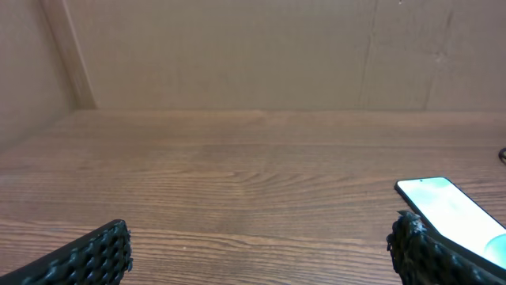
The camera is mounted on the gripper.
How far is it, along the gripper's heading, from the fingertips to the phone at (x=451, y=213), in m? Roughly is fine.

The phone at (x=451, y=213) is 0.17 m ahead.

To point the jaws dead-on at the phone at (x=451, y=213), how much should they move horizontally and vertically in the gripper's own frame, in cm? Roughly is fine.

Shift 24 cm right and 14 cm down.

